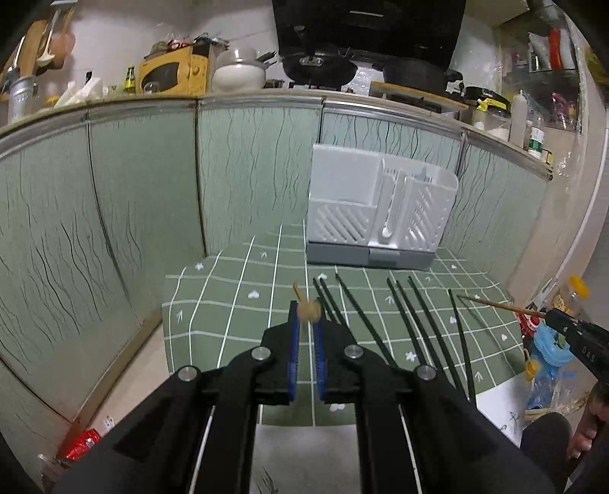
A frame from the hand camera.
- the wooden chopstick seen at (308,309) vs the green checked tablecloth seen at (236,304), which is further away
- The green checked tablecloth.
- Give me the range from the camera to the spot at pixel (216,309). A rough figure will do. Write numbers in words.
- Two hundred seventy-six millimetres.
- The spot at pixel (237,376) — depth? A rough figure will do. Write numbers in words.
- Sixty-three millimetres.
